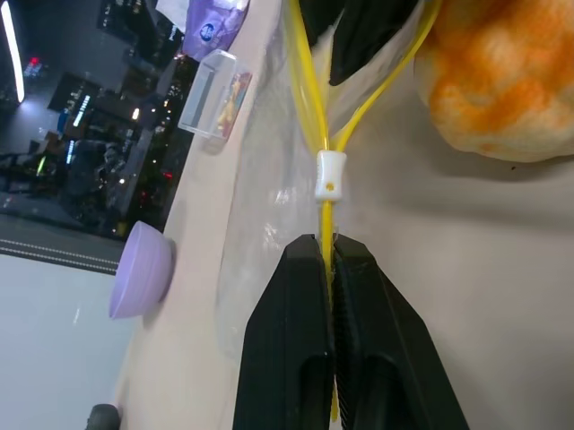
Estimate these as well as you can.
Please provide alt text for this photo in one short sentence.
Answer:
A black robotic gripper pinches the yellow drawstring of a clear bag on a pale tabletop, with other items nearby.
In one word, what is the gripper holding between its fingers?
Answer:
Drawstring
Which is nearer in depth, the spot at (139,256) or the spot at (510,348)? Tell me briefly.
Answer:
Pretty sure it's the spot at (510,348).
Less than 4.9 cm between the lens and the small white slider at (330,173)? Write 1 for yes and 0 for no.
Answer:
0
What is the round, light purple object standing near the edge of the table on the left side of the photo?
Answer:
It appears to be a light purple bowl or cup.
